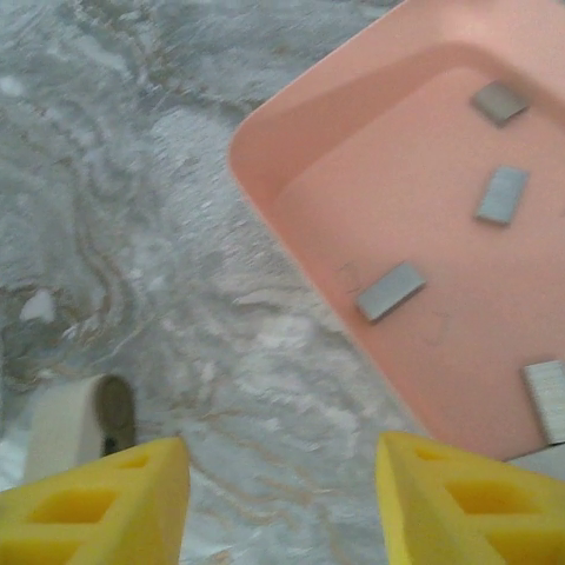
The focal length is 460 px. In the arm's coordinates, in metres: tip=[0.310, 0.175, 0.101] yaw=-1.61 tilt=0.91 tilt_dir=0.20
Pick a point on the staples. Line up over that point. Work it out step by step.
Staples: at (391, 291)
Spot straight below the gripper: (350, 472)
Gap right in the picture: about 0.023 m
Gap up in the picture: about 0.065 m
Picture right, in the arm's axes = (cos(yaw), sin(yaw)) = (cos(-1.61), sin(-1.61)) = (-0.039, -0.999)
Picture up, in the arm's axes = (-sin(yaw), cos(yaw)) = (0.999, -0.039)
Move = gap right * picture right + gap up * picture up = 0.023 * (-0.039, -0.999) + 0.065 * (0.999, -0.039) = (0.064, -0.026) m
Goal = tip + move = (0.310, 0.175) + (0.064, -0.026) = (0.374, 0.149) m
Length of the move = sqrt(0.064^2 + (-0.026)^2) = 0.069 m
Lined up to begin with (within 0.02 m)? 0.069 >= 0.02, so no
